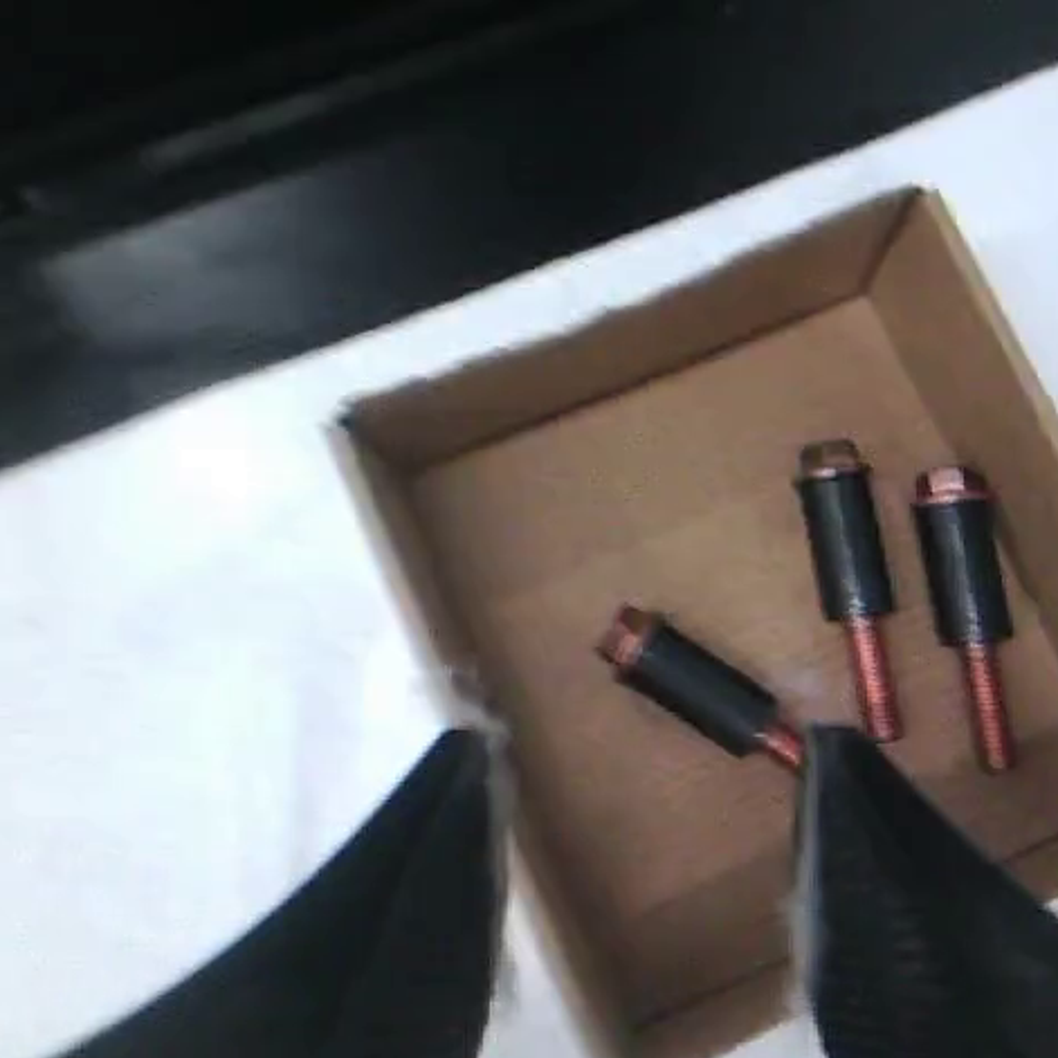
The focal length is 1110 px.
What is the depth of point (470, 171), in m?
0.338
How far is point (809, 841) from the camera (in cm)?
10.7
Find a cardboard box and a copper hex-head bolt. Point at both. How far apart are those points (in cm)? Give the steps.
Cardboard box: pixel (589, 470), depth ≈ 31.4 cm
Copper hex-head bolt: pixel (969, 607), depth ≈ 29.7 cm
Gap across the image ≈ 10.9 cm
Depth gap = 31.4 - 29.7 = 1.7 cm
Distance = sqrt(gap across the image^2 + depth gap^2) = sqrt(10.9^2 + 1.7^2) = 11.0 cm
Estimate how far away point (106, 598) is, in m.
0.308
